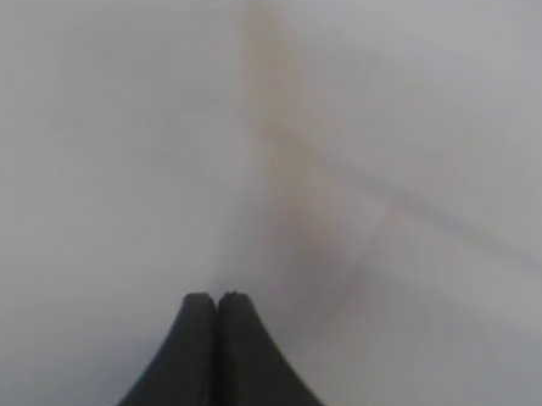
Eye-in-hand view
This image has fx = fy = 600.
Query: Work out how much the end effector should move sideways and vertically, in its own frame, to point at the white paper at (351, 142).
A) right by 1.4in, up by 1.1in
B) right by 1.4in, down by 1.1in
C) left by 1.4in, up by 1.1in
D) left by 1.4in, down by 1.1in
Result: A
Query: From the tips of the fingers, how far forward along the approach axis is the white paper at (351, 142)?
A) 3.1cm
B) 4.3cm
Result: B
